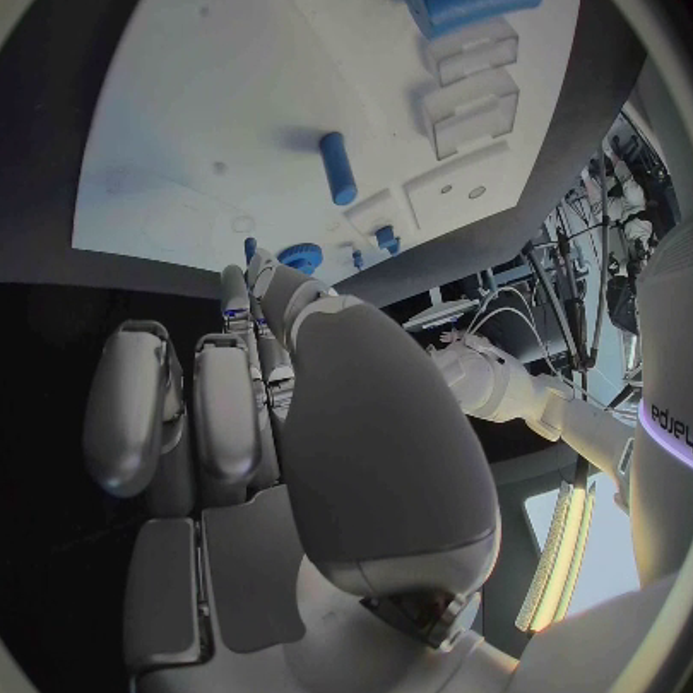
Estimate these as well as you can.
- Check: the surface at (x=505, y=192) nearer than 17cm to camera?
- nope
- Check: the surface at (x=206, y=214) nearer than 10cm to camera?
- nope
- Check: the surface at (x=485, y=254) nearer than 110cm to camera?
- yep
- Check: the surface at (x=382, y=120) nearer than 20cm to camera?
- yep
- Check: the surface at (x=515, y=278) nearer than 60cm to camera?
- nope
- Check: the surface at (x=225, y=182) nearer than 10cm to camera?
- nope
